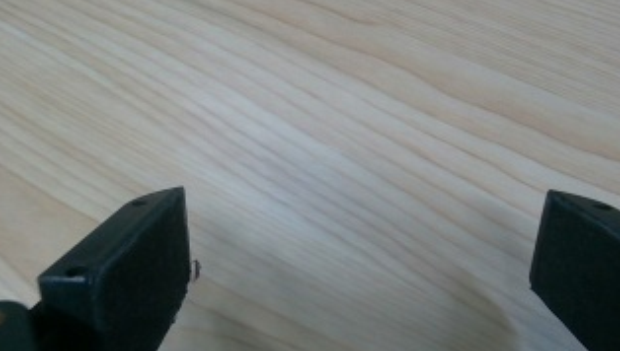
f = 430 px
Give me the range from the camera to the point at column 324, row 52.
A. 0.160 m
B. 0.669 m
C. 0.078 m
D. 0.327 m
A

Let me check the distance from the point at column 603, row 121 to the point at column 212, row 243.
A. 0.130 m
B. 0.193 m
A

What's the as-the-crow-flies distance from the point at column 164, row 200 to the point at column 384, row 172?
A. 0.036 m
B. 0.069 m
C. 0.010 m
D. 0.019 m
B

